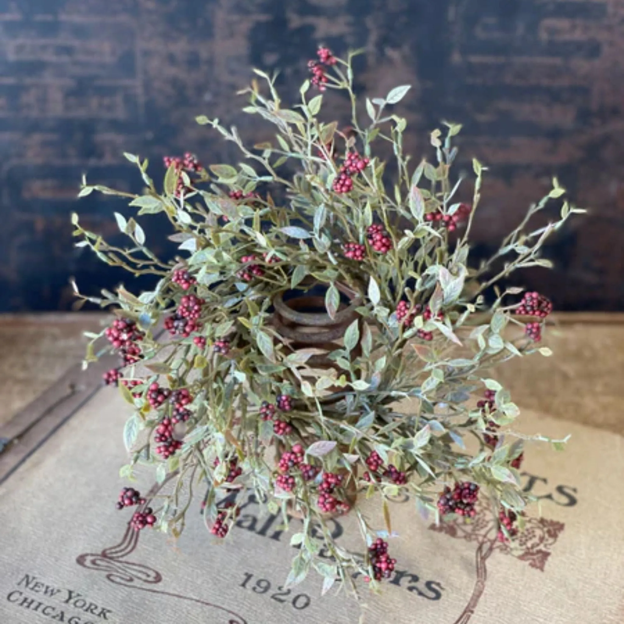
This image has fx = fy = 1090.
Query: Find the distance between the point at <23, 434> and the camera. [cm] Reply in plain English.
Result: Close to 75.6 centimeters.
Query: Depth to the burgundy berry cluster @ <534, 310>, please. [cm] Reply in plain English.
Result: Roughly 54.5 centimeters.
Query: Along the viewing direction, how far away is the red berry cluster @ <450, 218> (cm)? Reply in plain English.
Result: The camera is 55.6 centimeters from the red berry cluster @ <450, 218>.
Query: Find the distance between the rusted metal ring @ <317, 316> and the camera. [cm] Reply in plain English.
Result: Maybe 58.9 centimeters.
